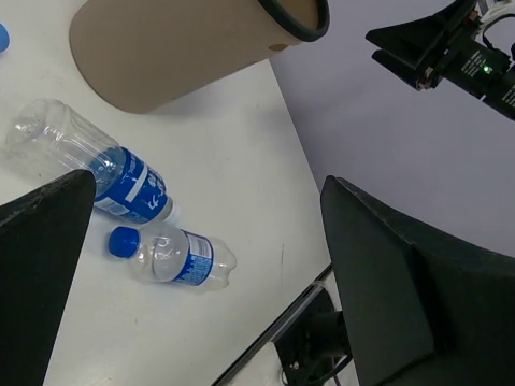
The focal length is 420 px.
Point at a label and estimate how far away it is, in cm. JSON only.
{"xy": [197, 268], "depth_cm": 45.8}
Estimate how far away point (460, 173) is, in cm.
78.3
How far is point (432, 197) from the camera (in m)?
0.81
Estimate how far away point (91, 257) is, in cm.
42.2
